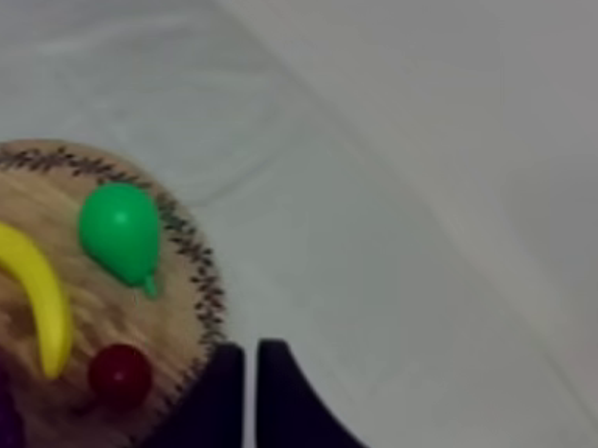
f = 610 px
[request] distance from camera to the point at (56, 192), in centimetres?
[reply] 47.8 centimetres
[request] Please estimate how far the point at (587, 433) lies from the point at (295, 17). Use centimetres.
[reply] 53.2 centimetres
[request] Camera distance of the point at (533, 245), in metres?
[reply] 0.545 metres
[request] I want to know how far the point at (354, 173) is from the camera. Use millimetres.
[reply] 592 millimetres
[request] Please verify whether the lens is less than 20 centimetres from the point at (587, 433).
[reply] No
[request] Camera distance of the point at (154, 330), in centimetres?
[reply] 45.3 centimetres
